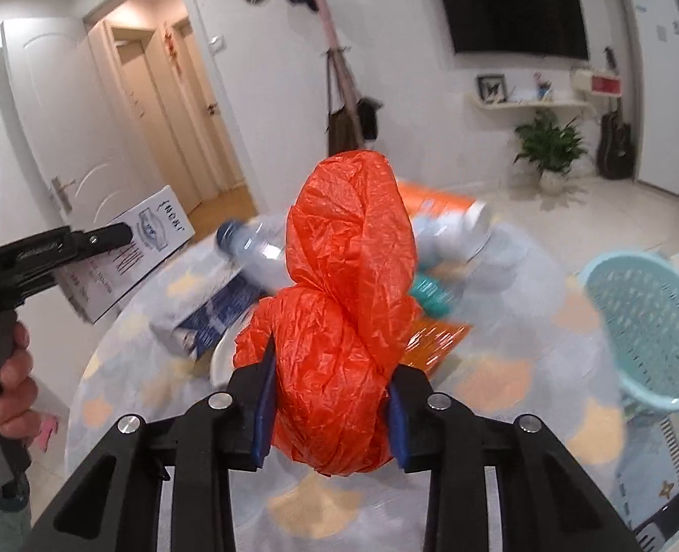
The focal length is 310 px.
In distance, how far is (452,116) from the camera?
4.994 feet

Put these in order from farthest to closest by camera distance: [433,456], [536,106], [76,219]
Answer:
[536,106], [76,219], [433,456]

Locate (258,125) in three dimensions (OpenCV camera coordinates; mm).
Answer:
(-449, -843, 1555)

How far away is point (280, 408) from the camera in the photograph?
9.4cm

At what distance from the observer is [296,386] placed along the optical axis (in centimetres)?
8.9

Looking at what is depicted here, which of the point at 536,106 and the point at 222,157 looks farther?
the point at 222,157

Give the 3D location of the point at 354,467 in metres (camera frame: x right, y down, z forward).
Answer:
(0.006, 0.065, 0.091)

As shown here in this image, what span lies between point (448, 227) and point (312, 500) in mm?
209

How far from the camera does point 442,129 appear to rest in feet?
5.17

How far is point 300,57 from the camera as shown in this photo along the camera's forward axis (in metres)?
1.32

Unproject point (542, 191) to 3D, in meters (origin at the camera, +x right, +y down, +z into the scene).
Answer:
(1.326, -0.537, 1.647)

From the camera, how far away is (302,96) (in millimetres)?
1458

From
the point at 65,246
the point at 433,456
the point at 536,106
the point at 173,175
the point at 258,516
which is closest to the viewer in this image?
the point at 433,456

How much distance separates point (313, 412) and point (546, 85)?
2.20m

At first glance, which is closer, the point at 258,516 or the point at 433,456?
the point at 433,456

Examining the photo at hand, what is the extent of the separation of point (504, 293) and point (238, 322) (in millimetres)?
240

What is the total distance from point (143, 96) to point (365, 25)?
2.28 metres

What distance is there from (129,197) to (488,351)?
2085 mm

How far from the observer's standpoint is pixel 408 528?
0.13m

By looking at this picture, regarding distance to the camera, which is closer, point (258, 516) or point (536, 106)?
point (258, 516)

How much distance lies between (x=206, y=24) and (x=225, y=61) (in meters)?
0.27

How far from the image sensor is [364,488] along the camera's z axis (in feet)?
0.52

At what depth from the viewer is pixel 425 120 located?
1546 mm
